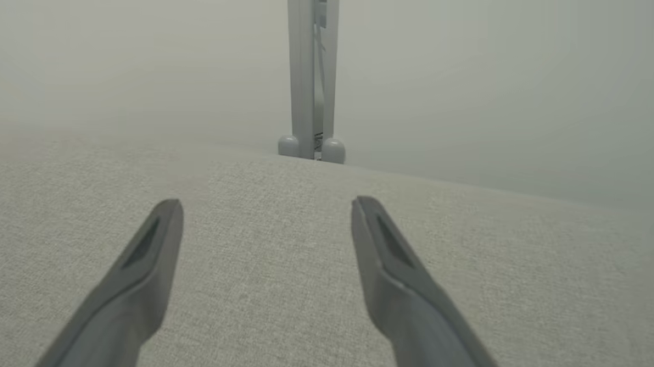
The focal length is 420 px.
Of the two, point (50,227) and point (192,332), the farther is point (50,227).
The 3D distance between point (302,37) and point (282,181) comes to 0.33 m.
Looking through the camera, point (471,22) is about 0.56 m away.
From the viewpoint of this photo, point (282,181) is 0.38 m away.
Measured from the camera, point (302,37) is 0.63 m away.
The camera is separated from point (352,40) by 0.62 m.
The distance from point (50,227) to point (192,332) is 0.16 m.
